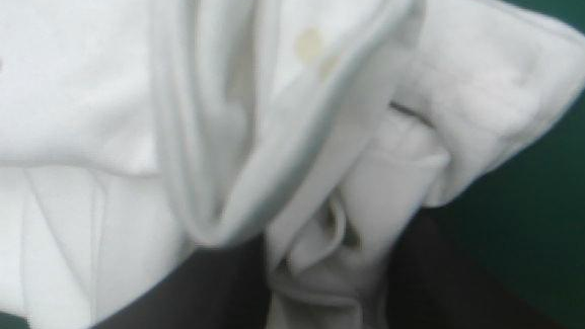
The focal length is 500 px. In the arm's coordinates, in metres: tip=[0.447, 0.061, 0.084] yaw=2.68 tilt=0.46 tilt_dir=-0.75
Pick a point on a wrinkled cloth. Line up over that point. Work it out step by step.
Wrinkled cloth: at (413, 79)
Where the gripper would land: (329, 228)
Gap right in the image ≈ 0.021 m
Gap up in the image ≈ 0.041 m
Image right, in the arm's axes = (cos(yaw), sin(yaw)) = (cos(2.68), sin(2.68)) = (-0.895, 0.445)
Image up, in the arm's axes = (-sin(yaw), cos(yaw)) = (-0.445, -0.895)
Move = gap right × image right + gap up × image up = 0.021 × (-0.895, 0.445) + 0.041 × (-0.445, -0.895) = (-0.037, -0.027) m
Goal = tip + move = (0.447, 0.061) + (-0.037, -0.027) = (0.410, 0.034) m
Distance to move = √((-0.037)² + (-0.027)²) = 0.046 m
Already lined up (within 0.02 m)? 0.046 ≥ 0.02, so no
